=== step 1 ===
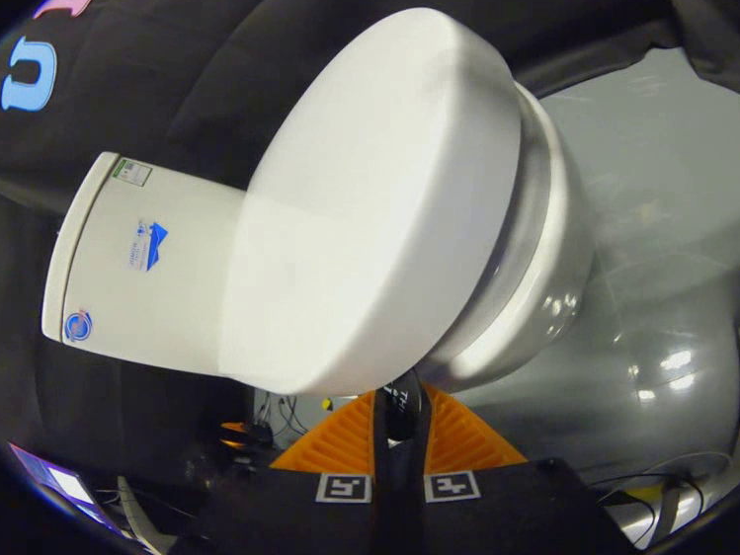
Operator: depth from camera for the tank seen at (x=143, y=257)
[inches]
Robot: 14.1 in.
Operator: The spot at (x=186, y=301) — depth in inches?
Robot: 15.1 in.
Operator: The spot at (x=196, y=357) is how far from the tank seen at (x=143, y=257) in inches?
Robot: 6.6 in.
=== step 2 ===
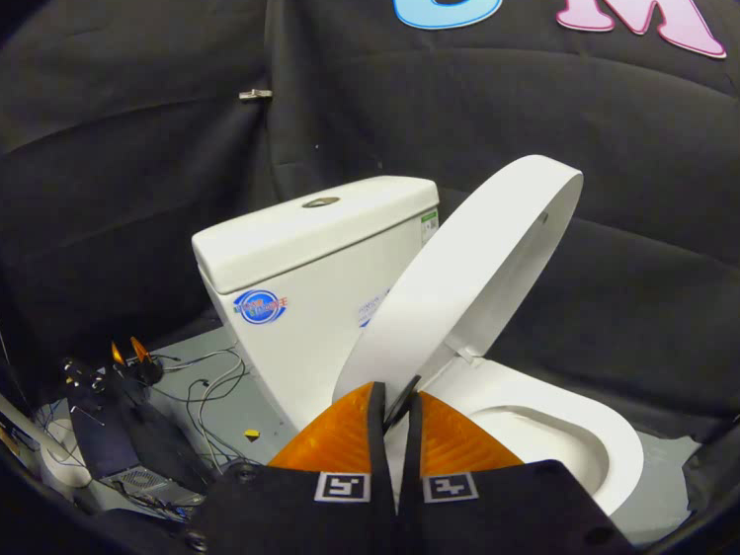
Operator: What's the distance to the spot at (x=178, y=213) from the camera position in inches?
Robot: 34.1 in.
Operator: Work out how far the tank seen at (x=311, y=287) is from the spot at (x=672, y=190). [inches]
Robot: 24.2 in.
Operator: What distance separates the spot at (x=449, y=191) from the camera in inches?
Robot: 27.7 in.
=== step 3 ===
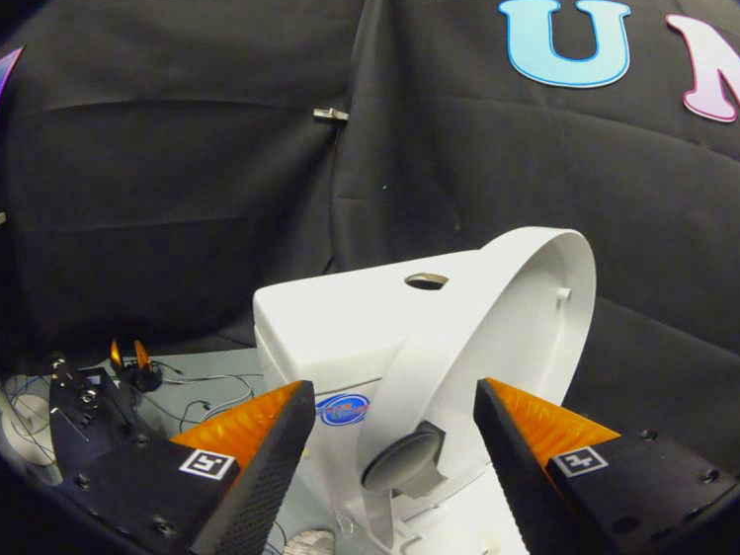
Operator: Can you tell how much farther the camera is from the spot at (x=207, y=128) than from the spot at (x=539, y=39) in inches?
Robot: 9.6 in.
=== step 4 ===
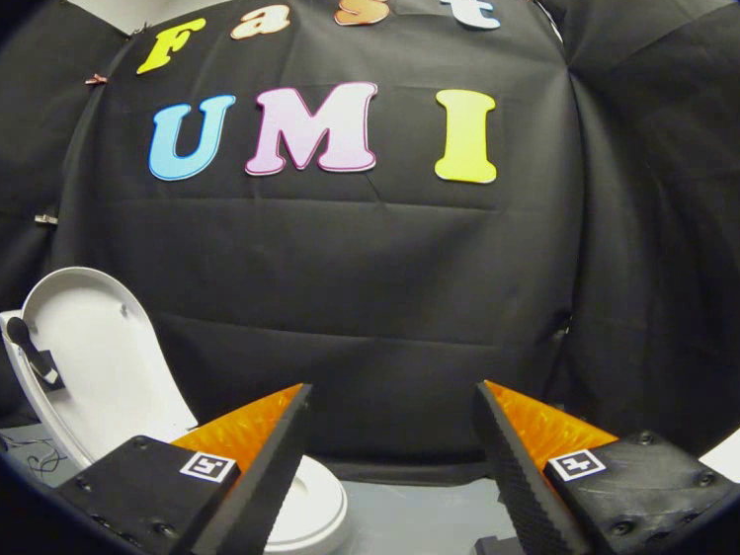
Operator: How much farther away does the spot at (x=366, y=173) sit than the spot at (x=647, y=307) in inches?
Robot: 9.2 in.
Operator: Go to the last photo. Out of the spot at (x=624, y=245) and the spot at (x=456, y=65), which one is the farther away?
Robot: The spot at (x=456, y=65).
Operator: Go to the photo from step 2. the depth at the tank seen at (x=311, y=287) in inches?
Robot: 13.7 in.
